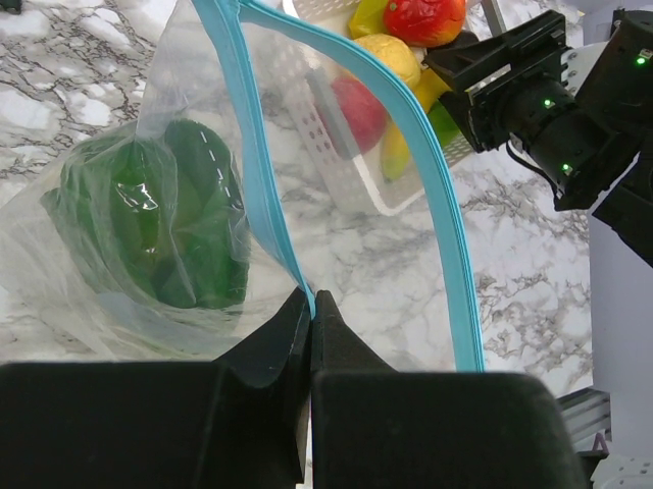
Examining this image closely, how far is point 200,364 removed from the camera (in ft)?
0.120

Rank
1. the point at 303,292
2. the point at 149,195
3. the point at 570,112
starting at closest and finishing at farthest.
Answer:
the point at 303,292 → the point at 149,195 → the point at 570,112

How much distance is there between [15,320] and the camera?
282mm

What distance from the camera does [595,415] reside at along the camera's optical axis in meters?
0.748

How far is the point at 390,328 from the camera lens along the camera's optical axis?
47.5 cm

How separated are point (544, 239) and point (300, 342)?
68.4 centimetres

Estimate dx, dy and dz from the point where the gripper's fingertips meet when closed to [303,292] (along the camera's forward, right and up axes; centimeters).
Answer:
(-1.6, -0.2, 0.4)

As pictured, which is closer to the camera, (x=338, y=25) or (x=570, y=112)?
(x=570, y=112)

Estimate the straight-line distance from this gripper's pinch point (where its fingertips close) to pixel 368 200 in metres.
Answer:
0.243

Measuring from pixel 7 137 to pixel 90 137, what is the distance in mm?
51

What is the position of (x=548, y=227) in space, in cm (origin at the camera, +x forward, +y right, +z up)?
(67.5, 37.2, 3.7)

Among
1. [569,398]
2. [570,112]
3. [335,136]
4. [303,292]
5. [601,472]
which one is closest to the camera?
[303,292]

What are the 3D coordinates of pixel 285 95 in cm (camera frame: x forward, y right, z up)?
(39.1, -4.3, 15.1)

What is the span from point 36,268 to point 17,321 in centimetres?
4.0

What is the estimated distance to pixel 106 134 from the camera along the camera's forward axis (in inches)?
12.11

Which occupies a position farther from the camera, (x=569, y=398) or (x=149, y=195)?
(x=569, y=398)

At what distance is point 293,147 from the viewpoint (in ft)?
1.344

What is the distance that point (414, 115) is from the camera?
0.156 meters

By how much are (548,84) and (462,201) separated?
23.2cm

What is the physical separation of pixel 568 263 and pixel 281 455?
77.8 centimetres

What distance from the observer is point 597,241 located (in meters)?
0.760

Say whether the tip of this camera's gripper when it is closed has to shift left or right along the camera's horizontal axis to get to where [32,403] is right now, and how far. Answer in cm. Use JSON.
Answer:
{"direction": "left", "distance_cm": 1.8}

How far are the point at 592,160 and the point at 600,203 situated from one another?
41 millimetres

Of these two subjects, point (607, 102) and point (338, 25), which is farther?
point (338, 25)

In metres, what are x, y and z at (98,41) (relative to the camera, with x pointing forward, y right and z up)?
(0.315, -0.184, 0.166)

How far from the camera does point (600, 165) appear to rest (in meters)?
0.296

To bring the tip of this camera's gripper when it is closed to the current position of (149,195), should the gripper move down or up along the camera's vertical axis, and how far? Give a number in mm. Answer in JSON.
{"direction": "up", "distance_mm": 56}
